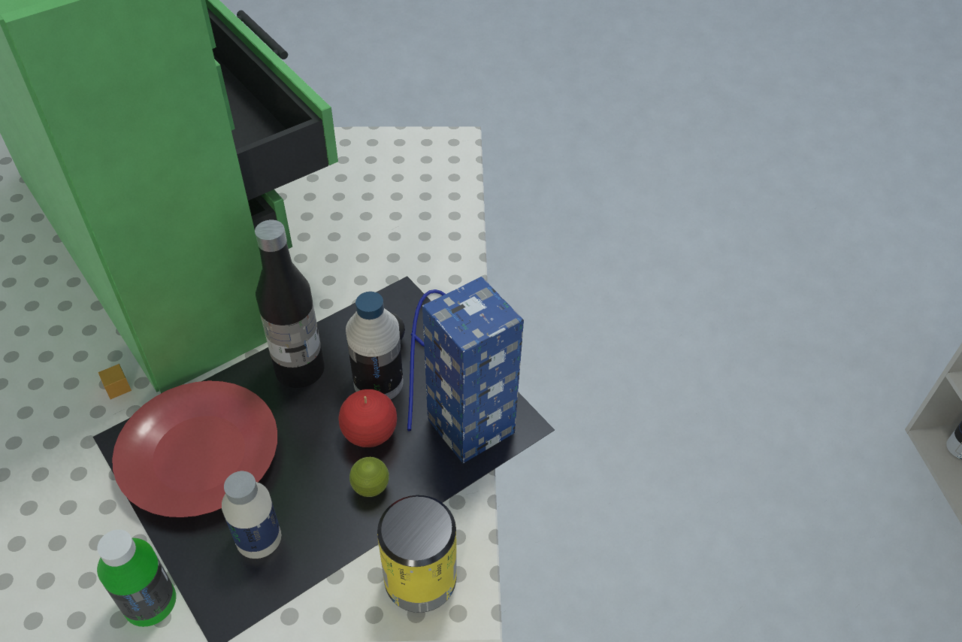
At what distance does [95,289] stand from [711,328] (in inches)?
60.34

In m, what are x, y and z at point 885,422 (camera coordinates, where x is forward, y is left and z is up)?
(2.063, -0.925, -0.233)

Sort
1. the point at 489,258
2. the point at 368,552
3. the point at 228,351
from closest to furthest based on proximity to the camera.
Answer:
the point at 368,552 < the point at 228,351 < the point at 489,258

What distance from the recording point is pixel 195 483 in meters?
0.991

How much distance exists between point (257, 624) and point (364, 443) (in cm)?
21.7

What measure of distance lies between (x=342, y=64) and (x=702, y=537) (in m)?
1.930

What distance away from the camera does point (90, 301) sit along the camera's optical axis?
3.839ft

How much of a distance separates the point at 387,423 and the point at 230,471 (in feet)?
0.599

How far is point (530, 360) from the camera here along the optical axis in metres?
2.165

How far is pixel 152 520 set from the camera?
0.965 metres

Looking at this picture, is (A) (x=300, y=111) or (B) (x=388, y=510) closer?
(B) (x=388, y=510)

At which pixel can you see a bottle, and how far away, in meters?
(287,311), 0.982 meters

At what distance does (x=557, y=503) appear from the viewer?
6.274 feet

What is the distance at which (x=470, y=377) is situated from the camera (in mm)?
906

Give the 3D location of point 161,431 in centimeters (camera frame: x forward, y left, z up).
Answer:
(103.2, 36.6, -12.7)

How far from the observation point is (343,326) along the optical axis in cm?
114.8

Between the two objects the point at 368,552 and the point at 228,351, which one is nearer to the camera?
the point at 368,552

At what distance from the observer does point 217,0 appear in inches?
44.33
